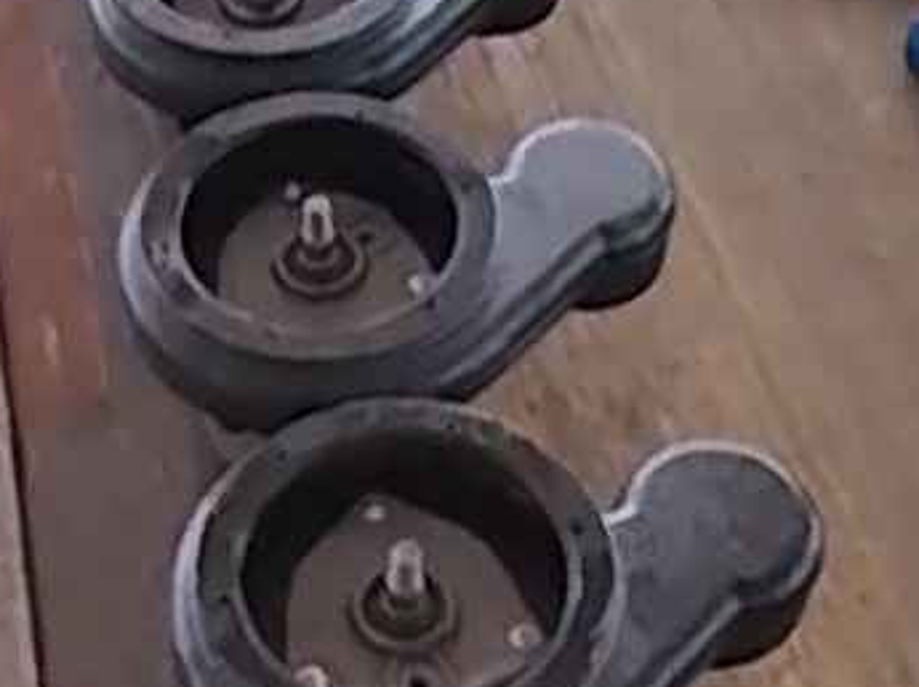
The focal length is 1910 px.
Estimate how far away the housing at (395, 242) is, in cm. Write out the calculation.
Endpoints: (119, 283), (675, 196)
True size: about 17.6 cm
Apparent size = sqrt((675 - 119)^2 + (283 - 196)^2) = 563 px
Distance from the camera = focal length * true size / apparent size = 1910 * 17.6 / 563 = 59.7 cm
